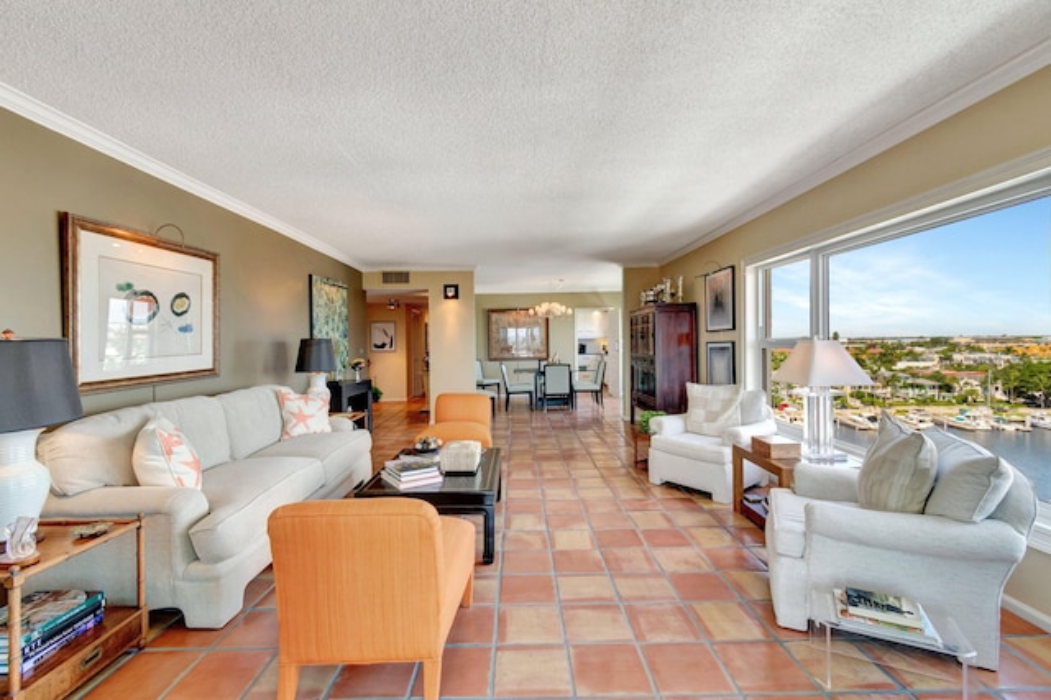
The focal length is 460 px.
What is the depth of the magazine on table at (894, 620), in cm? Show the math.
Opposite edges: (834, 606), (934, 626)
True size ≈ 35.1 cm
Apparent size = √((934 − 834)² + (626 − 606)²) = 102 px
Distance from the camera = focal length × true size / apparent size = 460 × 35.1 / 102 = 158.3 cm
